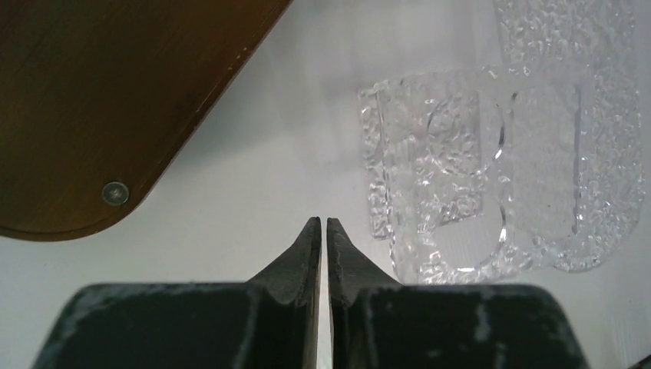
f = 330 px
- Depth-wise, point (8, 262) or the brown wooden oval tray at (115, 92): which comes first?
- the brown wooden oval tray at (115, 92)
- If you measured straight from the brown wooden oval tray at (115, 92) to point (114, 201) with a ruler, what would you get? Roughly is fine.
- 5 centimeters
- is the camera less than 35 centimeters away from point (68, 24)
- yes
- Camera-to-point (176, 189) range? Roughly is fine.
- 19 centimeters
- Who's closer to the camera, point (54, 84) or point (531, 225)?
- point (54, 84)
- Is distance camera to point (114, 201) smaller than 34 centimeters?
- yes
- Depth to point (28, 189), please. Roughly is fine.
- 15 centimeters
